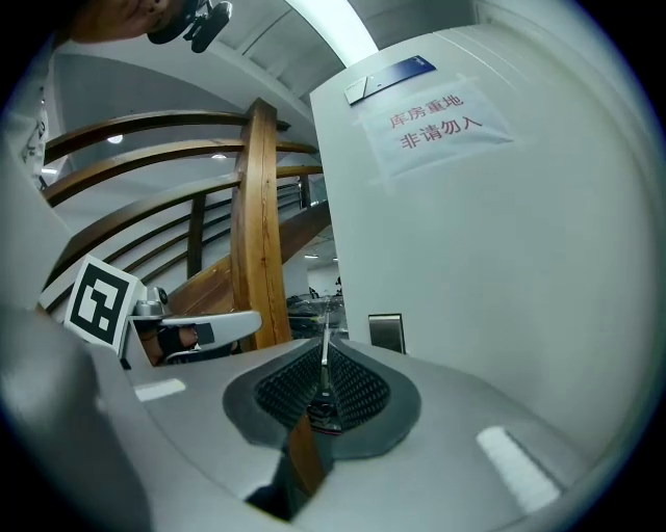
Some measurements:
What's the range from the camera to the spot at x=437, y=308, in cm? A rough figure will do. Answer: Approximately 25cm.
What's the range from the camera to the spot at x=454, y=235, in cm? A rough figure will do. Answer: Approximately 24cm.
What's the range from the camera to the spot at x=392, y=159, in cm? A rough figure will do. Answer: Approximately 30cm.
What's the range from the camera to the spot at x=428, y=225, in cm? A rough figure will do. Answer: Approximately 26cm.
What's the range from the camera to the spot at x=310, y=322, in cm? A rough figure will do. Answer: Approximately 103cm.
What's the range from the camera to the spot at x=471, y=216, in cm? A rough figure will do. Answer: Approximately 22cm.
